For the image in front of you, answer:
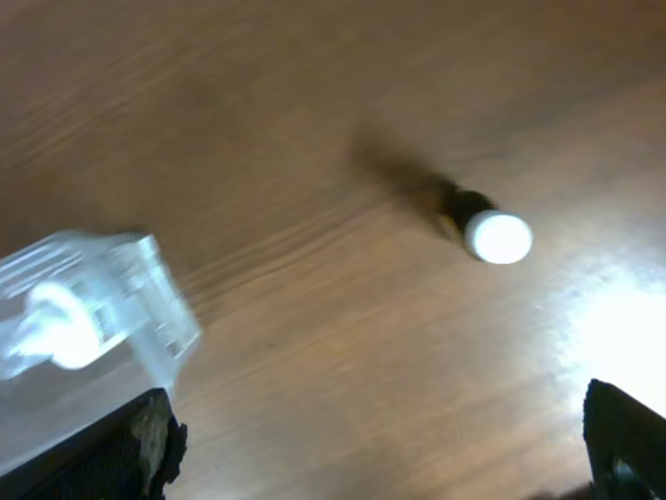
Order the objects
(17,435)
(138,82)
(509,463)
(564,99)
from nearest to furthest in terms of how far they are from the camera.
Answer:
(564,99)
(138,82)
(509,463)
(17,435)

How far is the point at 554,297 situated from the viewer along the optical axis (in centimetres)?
37.3

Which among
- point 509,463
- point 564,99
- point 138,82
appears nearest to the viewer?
point 564,99

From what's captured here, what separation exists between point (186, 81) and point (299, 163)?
10.9cm

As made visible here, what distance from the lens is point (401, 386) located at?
39.7 cm

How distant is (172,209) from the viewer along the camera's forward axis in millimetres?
382

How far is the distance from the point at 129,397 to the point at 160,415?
37.6 cm

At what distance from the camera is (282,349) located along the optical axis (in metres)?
0.398

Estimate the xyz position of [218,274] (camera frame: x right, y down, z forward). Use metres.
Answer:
(-0.096, 0.021, 0.390)

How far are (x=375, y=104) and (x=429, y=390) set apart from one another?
249 millimetres

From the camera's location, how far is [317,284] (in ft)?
1.263

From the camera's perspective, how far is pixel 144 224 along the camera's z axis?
386 millimetres

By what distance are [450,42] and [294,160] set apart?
0.499 ft

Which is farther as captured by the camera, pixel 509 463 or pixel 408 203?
pixel 509 463

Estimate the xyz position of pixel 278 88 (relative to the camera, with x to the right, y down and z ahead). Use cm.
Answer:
(-4.3, -12.8, 35.8)

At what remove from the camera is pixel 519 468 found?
40.5cm

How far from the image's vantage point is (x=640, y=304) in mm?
369

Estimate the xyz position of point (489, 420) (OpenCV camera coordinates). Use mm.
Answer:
(141, 154, 397)

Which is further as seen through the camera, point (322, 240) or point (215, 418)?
point (215, 418)

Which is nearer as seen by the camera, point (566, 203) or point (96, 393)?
point (566, 203)

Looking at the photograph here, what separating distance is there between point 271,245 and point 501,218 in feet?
0.643

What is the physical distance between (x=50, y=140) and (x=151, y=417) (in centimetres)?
37.3

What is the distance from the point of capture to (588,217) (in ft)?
1.175
